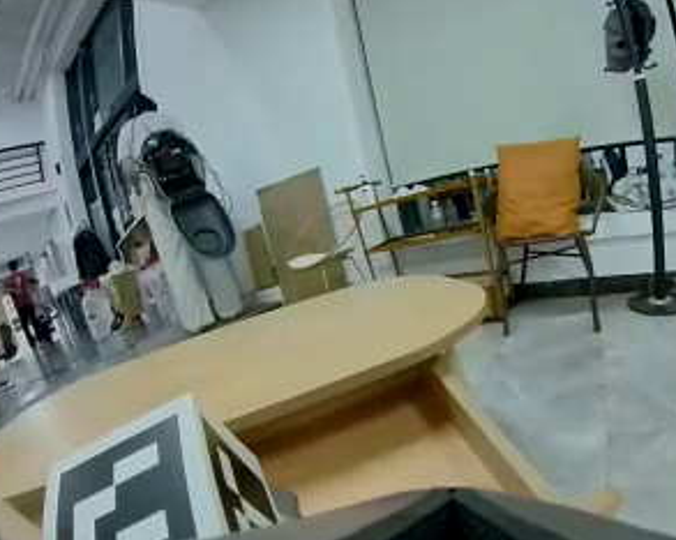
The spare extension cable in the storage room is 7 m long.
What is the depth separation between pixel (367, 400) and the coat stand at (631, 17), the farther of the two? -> ~48 cm
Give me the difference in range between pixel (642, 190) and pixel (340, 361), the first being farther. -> ~87 cm
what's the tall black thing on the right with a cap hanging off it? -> a coat stand
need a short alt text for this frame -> Wrist camera view of a room with an open drawer
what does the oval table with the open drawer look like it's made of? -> light wood
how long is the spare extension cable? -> 7 m
